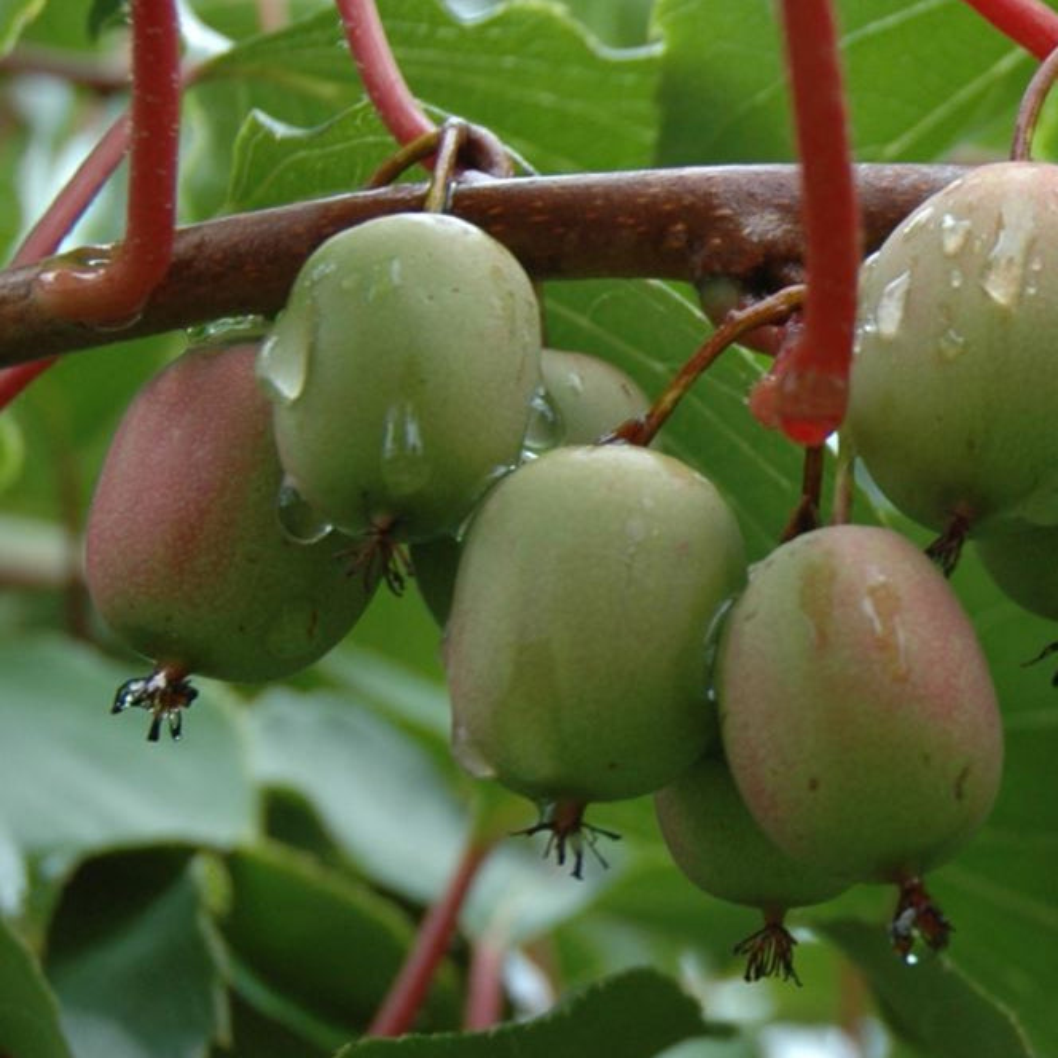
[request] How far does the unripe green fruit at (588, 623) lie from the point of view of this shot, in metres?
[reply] 0.248m
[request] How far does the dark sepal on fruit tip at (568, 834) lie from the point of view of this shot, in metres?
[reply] 0.259m
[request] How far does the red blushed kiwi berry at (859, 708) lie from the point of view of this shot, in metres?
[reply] 0.244m
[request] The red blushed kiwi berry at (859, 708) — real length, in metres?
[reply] 0.030m
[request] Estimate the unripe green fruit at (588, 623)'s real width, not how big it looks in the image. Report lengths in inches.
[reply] 0.7in
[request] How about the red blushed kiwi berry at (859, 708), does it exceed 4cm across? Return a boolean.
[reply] false
